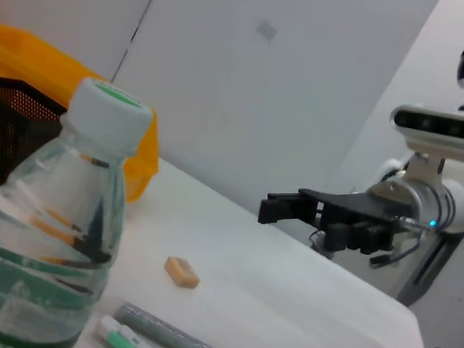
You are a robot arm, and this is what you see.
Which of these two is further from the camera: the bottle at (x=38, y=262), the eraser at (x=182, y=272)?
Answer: the eraser
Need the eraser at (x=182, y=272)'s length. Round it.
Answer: 4 cm
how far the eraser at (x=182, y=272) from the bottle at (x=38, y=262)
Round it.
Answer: 31 cm
